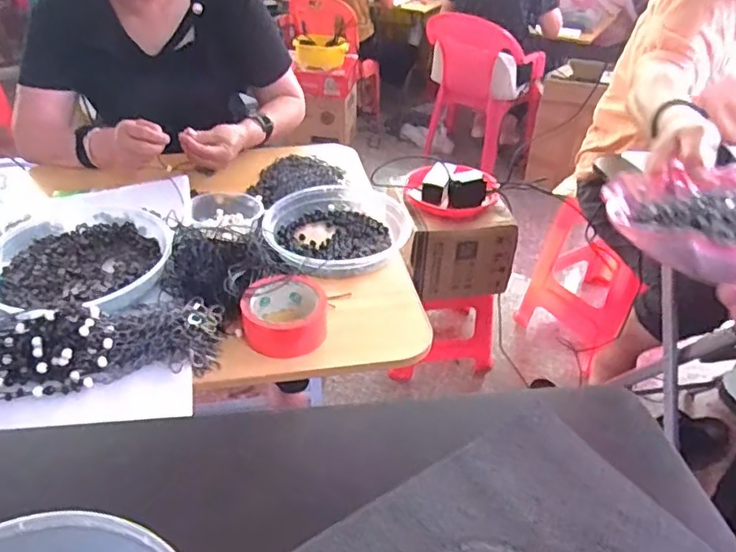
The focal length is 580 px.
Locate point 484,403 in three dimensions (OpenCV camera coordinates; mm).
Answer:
(107, 118, 543)

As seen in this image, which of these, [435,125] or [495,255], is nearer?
[495,255]

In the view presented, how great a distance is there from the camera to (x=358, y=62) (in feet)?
8.665

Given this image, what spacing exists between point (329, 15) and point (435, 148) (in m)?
0.797

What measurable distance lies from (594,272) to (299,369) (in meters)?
1.618

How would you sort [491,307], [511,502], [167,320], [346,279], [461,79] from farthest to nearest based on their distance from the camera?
[461,79], [491,307], [346,279], [167,320], [511,502]

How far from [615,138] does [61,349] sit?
45.76 inches

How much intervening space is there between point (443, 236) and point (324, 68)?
4.893 ft

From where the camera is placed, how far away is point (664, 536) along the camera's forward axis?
0.452 m

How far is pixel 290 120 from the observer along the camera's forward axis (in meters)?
1.156

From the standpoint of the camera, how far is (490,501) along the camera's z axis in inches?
18.65

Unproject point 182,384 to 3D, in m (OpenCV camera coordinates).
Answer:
(-0.199, 0.117, 0.617)

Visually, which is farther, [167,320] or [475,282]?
[475,282]

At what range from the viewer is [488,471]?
49.4cm

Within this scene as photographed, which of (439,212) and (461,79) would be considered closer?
(439,212)

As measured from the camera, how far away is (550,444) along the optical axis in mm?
515

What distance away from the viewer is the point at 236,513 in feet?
1.542

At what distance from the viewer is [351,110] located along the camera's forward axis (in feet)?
9.070

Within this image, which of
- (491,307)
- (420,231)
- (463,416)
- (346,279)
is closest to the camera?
(463,416)

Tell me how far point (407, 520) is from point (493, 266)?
40.79 inches

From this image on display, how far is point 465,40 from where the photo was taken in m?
2.406

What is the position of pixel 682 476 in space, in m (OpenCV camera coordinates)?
(0.275, 0.175, 0.520)

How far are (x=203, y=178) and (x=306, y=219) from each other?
25.5 cm
